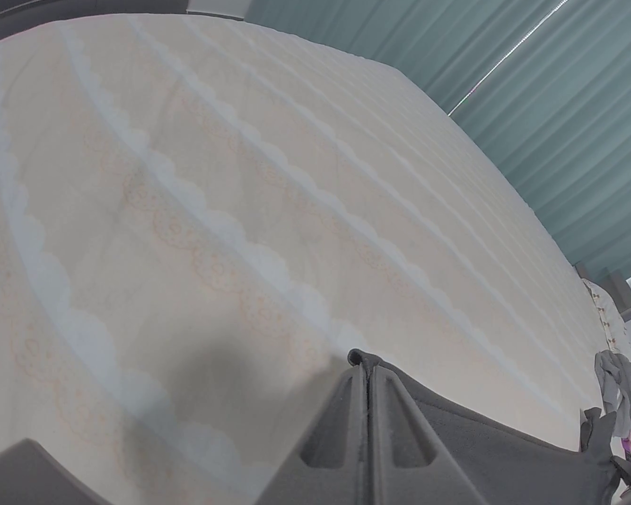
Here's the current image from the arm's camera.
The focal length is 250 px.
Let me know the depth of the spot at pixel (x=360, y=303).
The spot at pixel (x=360, y=303) sits about 142 millimeters away.

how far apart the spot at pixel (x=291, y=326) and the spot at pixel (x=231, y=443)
Close to 57 millimeters.

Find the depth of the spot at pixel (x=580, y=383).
234 millimeters from the camera.

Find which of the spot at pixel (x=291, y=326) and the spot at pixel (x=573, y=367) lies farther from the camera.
I think the spot at pixel (x=573, y=367).

